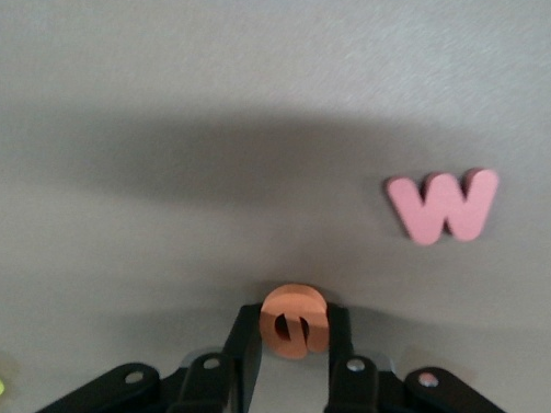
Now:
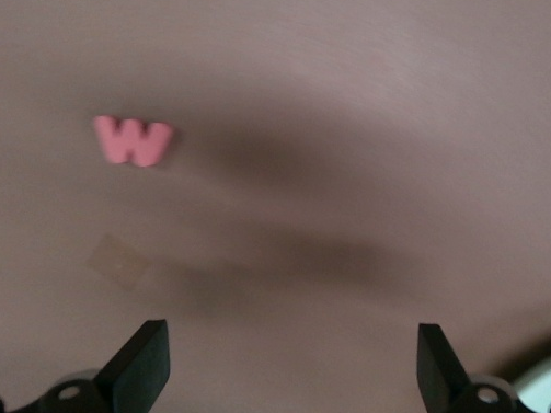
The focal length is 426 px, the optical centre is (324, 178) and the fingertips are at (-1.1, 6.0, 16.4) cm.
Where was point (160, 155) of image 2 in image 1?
[488, 217]
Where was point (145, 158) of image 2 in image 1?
[470, 226]
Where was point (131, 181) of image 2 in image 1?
[455, 265]
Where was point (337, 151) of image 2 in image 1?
out of view
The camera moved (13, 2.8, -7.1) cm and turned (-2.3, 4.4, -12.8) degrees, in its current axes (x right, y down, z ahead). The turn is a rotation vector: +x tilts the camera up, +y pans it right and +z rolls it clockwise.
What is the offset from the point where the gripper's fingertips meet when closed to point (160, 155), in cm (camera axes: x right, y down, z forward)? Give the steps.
In image 1: (488, 217)
Lens distortion: small
With the camera's turn undone = (488, 217) rotated by (2.3, -4.4, 12.8) degrees = (441, 230)
Disparity in x = 441 - 160 = 281 px
Pixels from centre = 441 - 324 = 117 px
Depth = (focal length * move right - pixels from centre * move ahead) / disparity = (426 * 13 - 117 * (-7.1)) / 281 = (5538 - (-830.7)) / 281 = 6368.7 / 281 = 22.7 cm
Right of the camera = (x - centre x) * depth / focal length = (160 - 324) * 22.7 / 426 = -8.7 cm
Down from the camera = (y - centre y) * depth / focal length = (155 - 178) * 22.7 / 426 = -1.2 cm
From the fingertips = (right, down, depth) - fingertips = (-8.7, -1.2, 22.7) - (-1.1, 6.0, 16.4) = (-7.6, -7.2, 6.3) cm
Between the fingers? no
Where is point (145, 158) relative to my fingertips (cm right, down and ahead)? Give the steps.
In image 1: (470, 226)
Lens distortion: small
With the camera's turn undone = (470, 226) rotated by (2.3, -4.4, 12.8) degrees = (422, 235)
Disparity in x = 422 - 145 = 277 px
Pixels from centre = 422 - 324 = 98 px
Depth = (focal length * move right - pixels from centre * move ahead) / disparity = (426 * 13 - 98 * (-7.1)) / 277 = (5538 - (-695.8)) / 277 = 6233.8 / 277 = 22.5 cm
Right of the camera: about -9.6 cm
Down from the camera: about -1.1 cm
From the fingertips = (right, down, depth) - fingertips = (-9.6, -1.1, 22.5) - (-1.1, 6.0, 16.4) = (-8.5, -7.1, 6.1) cm
Between the fingers? no
